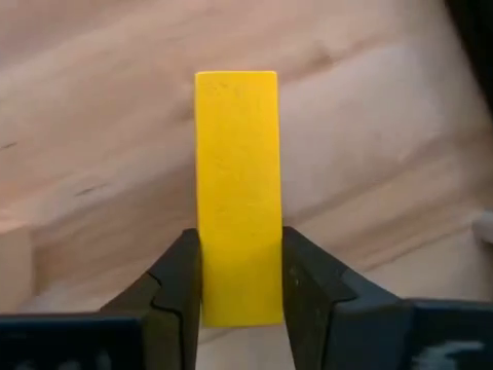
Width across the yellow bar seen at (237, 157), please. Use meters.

0.024 m

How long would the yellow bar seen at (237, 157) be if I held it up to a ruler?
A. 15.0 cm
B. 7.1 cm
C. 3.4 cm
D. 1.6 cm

B

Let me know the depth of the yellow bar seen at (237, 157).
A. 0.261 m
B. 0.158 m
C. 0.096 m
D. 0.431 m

C

